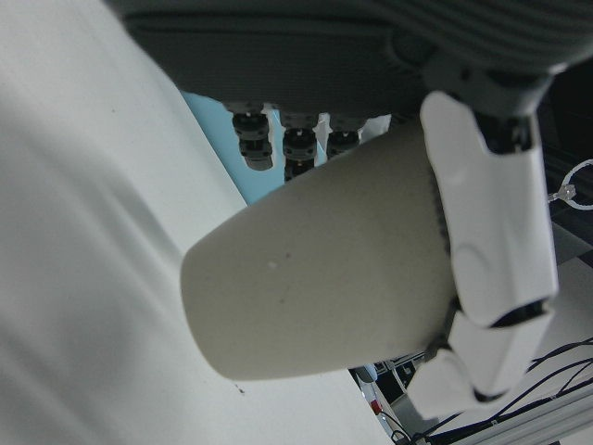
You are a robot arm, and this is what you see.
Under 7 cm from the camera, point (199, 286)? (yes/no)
no

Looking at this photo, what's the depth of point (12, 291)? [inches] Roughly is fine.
6 in

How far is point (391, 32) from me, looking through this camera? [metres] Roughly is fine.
0.07 m

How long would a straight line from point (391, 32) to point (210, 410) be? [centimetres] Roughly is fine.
22 cm

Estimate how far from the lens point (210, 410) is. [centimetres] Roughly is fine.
23 cm

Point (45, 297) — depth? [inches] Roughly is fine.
6 in

